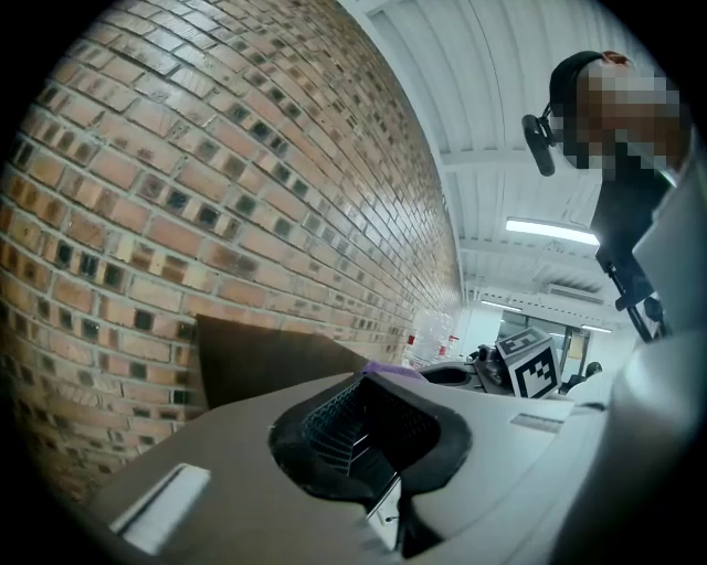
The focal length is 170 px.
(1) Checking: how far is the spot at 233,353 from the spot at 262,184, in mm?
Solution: 364
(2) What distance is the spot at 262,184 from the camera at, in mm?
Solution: 328
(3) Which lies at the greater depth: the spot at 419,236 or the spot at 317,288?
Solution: spot at 419,236
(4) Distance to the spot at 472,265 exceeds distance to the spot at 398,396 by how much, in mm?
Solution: 3357
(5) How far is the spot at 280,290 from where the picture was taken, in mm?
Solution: 423
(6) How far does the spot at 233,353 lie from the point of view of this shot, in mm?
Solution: 210
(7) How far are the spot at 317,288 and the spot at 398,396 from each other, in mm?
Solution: 474
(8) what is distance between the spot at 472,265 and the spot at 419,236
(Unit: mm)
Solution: 3239
